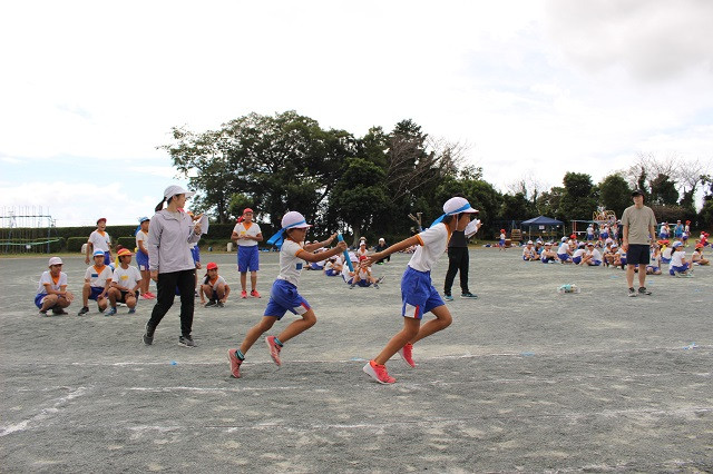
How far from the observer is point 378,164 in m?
54.4

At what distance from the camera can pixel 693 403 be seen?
4902 millimetres

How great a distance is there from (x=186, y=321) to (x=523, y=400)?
4.61 m

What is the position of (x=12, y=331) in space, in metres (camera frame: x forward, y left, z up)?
(9.18, 5.32, -1.46)

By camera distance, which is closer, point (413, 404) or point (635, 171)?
point (413, 404)

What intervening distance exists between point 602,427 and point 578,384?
1.25 meters

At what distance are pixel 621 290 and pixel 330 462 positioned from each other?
11.6 meters

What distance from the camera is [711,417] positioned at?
4.50 metres

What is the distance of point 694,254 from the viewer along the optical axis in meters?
21.6

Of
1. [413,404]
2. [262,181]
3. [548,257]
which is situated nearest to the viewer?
[413,404]

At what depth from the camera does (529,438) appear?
4.09m

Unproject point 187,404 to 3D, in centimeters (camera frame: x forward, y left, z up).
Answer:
(501, 143, -142)

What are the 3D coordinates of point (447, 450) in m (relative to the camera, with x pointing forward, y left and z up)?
(3.91, -0.60, -1.41)

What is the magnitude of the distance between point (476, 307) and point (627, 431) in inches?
271

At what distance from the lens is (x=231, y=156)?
173 ft

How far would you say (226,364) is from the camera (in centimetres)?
667

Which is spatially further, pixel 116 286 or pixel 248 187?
pixel 248 187

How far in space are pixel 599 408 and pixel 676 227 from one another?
40.7 m

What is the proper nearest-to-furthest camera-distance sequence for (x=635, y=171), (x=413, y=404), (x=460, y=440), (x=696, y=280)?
(x=460, y=440) → (x=413, y=404) → (x=696, y=280) → (x=635, y=171)

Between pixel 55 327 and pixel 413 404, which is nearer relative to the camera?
pixel 413 404

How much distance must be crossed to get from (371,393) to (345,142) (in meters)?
50.2

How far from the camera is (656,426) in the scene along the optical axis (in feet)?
14.2

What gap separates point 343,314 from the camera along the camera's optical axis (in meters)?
10.6
